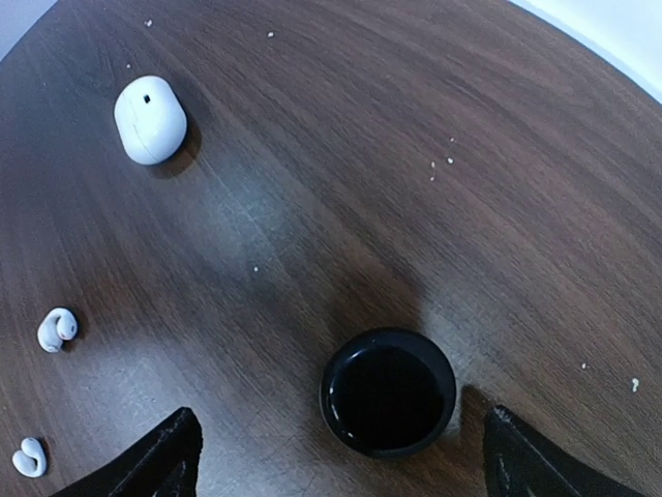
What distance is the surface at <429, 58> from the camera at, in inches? Approximately 6.8 inches.
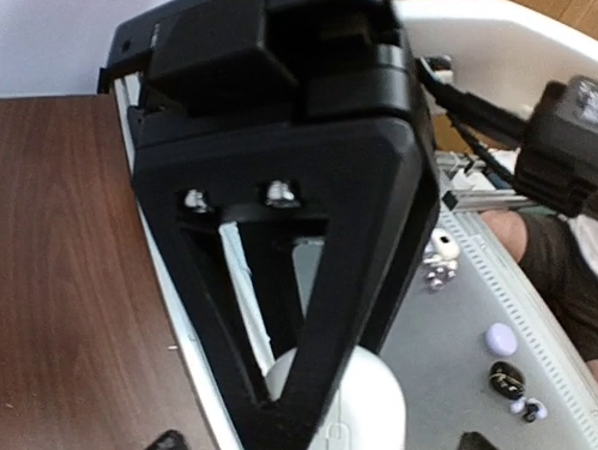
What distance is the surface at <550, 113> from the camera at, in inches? Approximately 2.8 inches.
